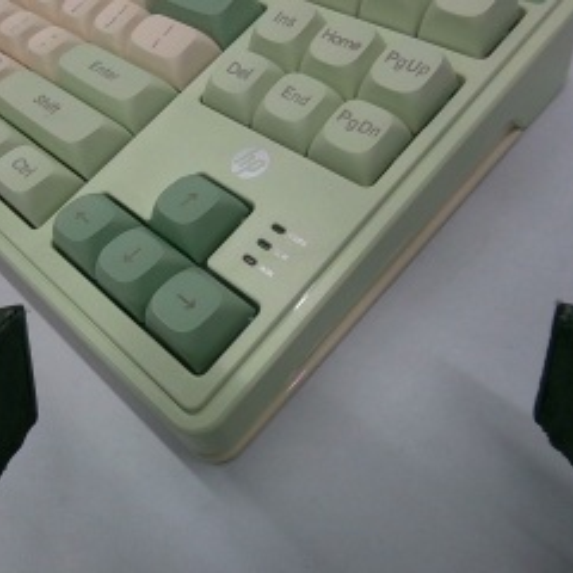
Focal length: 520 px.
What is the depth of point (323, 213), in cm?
11.7
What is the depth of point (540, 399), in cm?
8.3
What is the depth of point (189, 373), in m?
0.11
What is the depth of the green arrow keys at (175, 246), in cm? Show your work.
Actual size ≈ 3.5 cm
Endpoints: (122, 304), (226, 192)
Size in pixels = √((226 − 122)² + (304 − 192)²) = 153 px
Depth = focal length × actual size / size in pixels = 520 × 3.5 / 153 = 11.9 cm
